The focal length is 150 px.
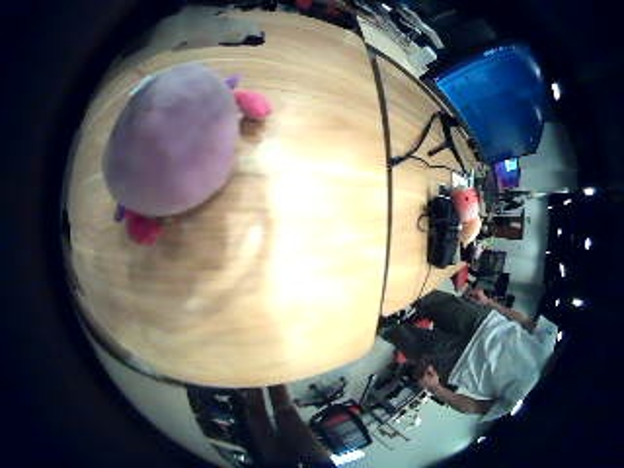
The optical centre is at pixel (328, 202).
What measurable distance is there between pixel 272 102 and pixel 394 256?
33.8 centimetres

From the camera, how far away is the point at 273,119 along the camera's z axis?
0.466 ft

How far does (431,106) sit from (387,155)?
1.441 ft

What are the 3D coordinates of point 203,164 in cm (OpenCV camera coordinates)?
(-7.8, -3.3, 7.4)

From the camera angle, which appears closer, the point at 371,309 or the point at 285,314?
the point at 285,314

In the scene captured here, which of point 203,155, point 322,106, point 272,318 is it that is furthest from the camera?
point 322,106

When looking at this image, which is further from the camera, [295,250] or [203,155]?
[295,250]

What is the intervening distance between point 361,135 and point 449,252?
371 millimetres

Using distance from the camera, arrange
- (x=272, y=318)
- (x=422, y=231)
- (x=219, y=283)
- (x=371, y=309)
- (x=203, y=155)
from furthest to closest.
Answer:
(x=422, y=231) → (x=371, y=309) → (x=272, y=318) → (x=219, y=283) → (x=203, y=155)

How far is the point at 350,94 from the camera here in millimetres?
185

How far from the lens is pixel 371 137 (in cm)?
20.0

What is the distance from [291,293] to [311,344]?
0.315ft

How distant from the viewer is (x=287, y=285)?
152mm

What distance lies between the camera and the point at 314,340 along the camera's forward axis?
16.6cm

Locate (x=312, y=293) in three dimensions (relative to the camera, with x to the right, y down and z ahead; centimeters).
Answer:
(-1.4, 9.5, 16.5)

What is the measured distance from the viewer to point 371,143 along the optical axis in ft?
0.66

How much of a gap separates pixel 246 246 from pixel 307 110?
17.5 cm

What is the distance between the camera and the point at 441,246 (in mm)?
302

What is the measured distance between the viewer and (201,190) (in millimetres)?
83

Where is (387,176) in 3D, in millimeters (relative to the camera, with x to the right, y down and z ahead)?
(132, -82, 288)

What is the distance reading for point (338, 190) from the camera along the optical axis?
177 mm

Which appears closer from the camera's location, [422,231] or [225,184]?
[225,184]

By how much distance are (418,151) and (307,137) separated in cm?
33.1
